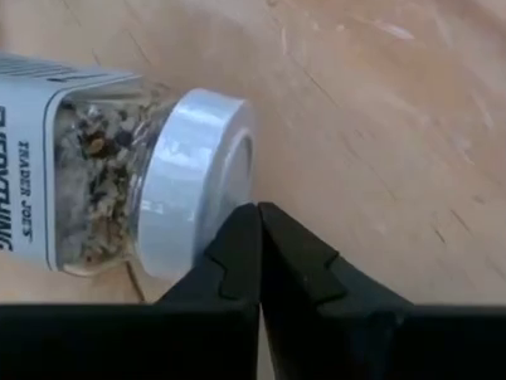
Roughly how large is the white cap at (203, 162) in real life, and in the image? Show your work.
True size ≈ 4.2 cm
Endpoints: (175, 277), (220, 95)
Size in the image = √((220 - 175)² + (277 - 95)²) = 187 px
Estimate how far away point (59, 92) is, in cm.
8.3
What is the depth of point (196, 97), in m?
0.10
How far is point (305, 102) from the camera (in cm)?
12.3
